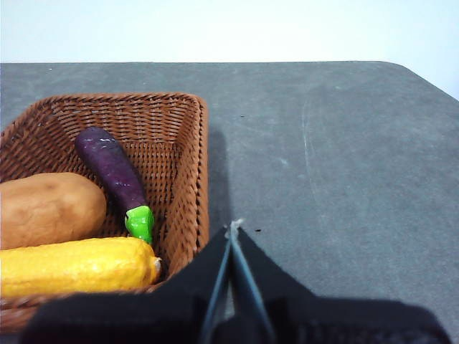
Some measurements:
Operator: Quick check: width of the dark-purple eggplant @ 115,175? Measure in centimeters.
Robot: Approximately 3.1 cm.
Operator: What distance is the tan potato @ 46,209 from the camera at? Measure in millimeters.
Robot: The tan potato @ 46,209 sits about 220 mm away.
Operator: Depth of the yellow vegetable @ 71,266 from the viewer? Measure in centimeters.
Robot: It's 19.7 cm away.
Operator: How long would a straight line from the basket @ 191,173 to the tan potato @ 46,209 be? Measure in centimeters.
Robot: About 10.3 cm.
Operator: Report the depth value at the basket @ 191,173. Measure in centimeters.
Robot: About 25.5 cm.
